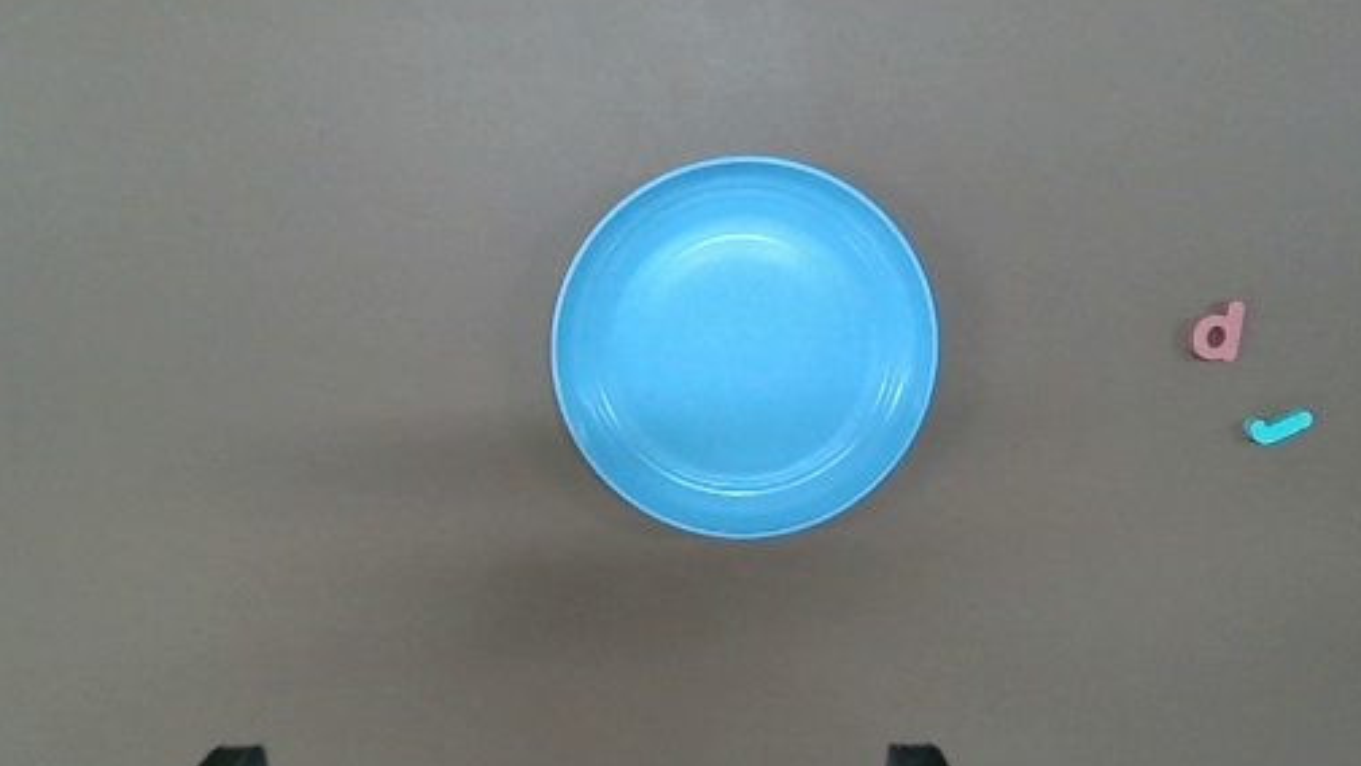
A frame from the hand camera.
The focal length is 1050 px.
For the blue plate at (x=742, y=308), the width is 8 inches.
